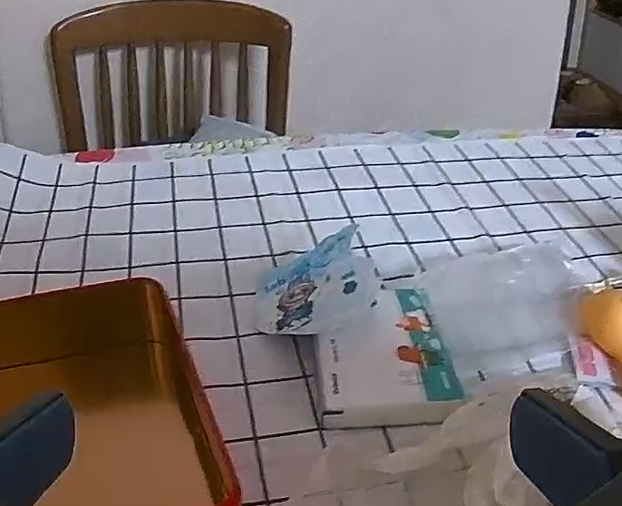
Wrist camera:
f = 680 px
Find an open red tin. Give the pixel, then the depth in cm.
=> (137, 445), 37 centimetres
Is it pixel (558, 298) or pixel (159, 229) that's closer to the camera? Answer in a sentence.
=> That would be pixel (558, 298).
